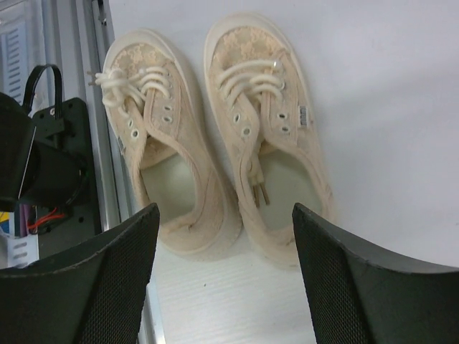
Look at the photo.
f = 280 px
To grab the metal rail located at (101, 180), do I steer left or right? left
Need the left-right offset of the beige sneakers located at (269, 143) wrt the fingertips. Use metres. right 0.033
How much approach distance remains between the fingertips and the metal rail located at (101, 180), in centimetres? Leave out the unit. 11.4
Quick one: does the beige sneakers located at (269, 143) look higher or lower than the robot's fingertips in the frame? higher
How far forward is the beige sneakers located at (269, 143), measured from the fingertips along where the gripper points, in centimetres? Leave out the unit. 7.4
